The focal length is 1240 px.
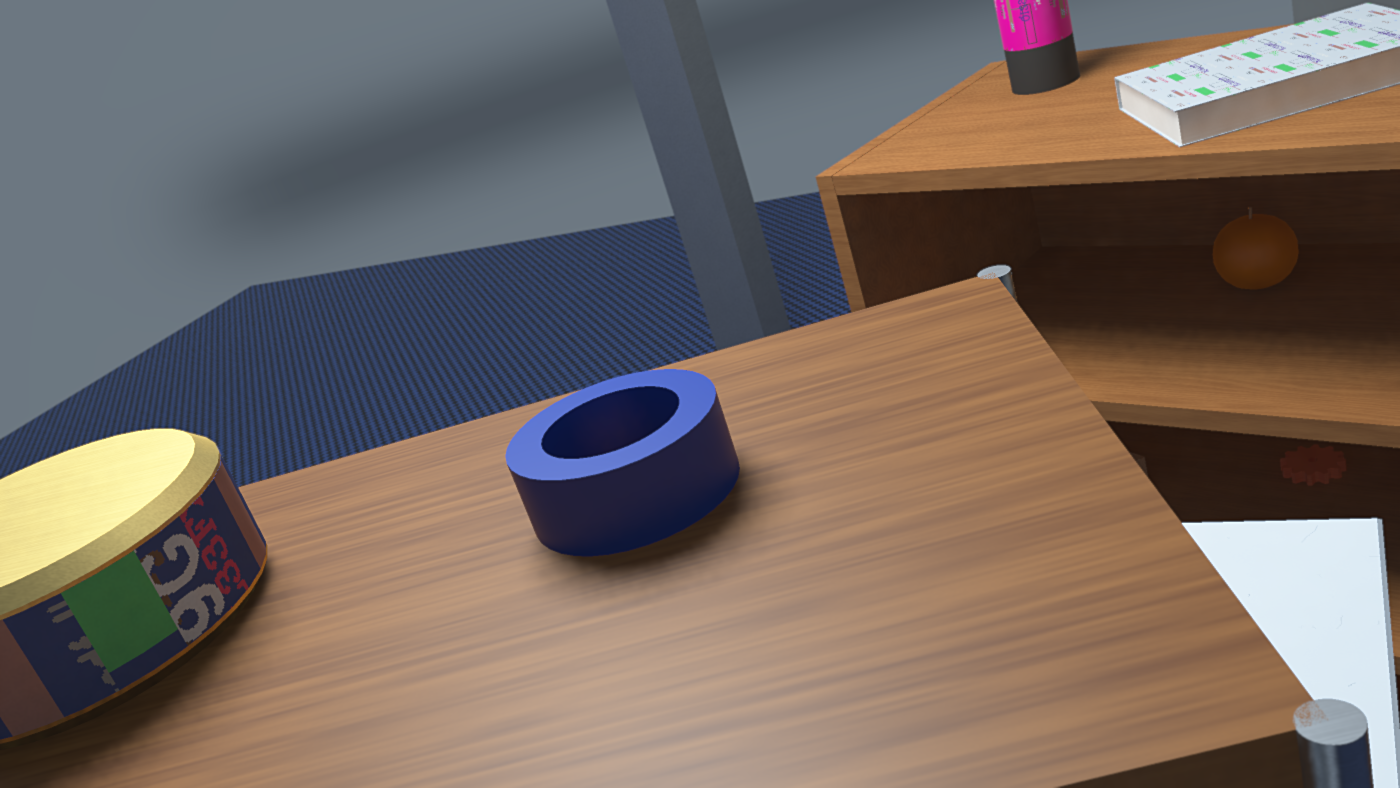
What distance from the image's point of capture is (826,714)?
19.3cm

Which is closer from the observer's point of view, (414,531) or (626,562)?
(626,562)

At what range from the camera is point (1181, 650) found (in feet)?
0.599

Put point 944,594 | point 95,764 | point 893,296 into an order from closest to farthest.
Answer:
point 944,594
point 95,764
point 893,296

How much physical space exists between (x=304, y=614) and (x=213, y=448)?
0.049 metres

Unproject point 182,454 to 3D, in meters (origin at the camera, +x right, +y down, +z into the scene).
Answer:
(-0.120, 0.014, 0.286)

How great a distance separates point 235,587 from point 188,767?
0.054 metres

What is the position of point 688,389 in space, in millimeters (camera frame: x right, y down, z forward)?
(-3, -1, 275)

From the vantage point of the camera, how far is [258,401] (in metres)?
4.397

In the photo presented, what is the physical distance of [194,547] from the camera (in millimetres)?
269

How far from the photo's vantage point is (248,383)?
4.633 meters

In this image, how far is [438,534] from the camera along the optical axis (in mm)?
291

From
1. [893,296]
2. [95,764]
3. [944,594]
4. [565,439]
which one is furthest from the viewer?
[893,296]

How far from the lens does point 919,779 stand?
0.175 m

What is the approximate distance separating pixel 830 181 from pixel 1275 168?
0.361 metres

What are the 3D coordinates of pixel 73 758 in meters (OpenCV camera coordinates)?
(-0.126, 0.073, 0.248)

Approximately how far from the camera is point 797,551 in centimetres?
23.8

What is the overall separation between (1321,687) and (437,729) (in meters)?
0.408

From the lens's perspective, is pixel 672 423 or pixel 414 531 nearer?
pixel 672 423

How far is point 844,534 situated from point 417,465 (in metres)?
0.140

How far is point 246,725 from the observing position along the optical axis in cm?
24.0
